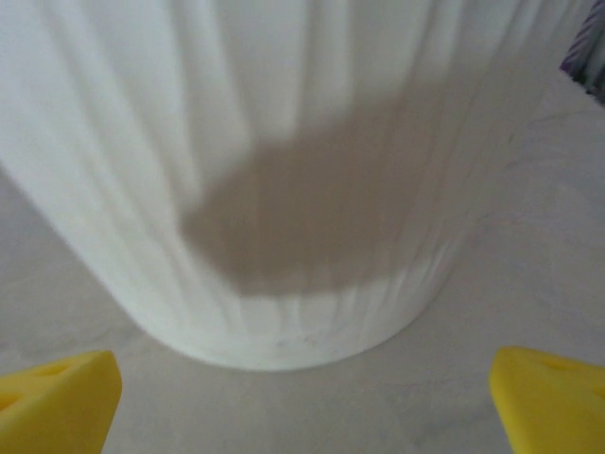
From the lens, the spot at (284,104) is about 7.0 centimetres away.
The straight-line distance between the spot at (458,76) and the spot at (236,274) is 7.6 centimetres.
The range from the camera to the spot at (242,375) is 17.1 centimetres.
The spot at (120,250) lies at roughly 10.7 centimetres from the camera.
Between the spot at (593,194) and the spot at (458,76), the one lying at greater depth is the spot at (593,194).
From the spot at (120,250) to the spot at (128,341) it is 9.9 centimetres.
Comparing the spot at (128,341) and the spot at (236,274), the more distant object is the spot at (128,341).
